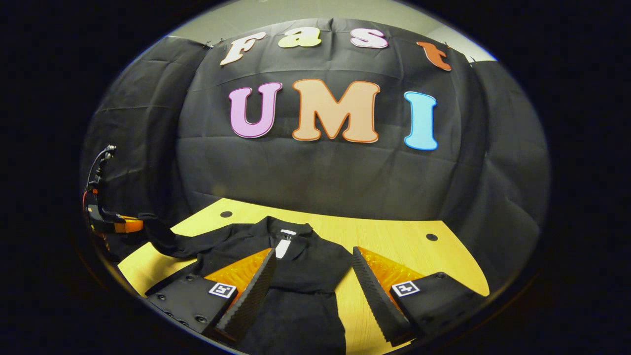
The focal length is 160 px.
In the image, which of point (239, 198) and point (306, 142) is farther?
point (239, 198)

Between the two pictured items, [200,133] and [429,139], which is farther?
[200,133]

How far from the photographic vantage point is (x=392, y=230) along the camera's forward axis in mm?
549

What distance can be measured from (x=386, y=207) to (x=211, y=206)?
0.81m

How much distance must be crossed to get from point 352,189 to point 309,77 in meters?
0.59

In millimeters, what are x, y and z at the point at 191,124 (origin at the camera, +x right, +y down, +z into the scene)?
(-699, -449, 663)

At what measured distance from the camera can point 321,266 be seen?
371 mm

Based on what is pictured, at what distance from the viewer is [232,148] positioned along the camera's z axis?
0.69 meters

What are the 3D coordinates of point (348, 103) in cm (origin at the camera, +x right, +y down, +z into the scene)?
(14.4, -39.8, 54.1)

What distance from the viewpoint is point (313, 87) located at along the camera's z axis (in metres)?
0.53

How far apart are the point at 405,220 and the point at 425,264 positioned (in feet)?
1.15

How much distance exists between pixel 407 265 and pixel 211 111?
3.592 feet

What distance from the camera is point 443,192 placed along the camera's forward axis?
576 millimetres

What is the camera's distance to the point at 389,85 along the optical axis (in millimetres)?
475

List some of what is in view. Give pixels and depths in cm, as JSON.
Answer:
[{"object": "desk", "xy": [394, 236], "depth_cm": 50.5}, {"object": "booth wall", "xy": [320, 172], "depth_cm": 67.3}]

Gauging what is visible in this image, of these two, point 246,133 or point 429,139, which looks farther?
point 246,133

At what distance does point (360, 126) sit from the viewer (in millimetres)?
573

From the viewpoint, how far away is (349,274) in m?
0.35
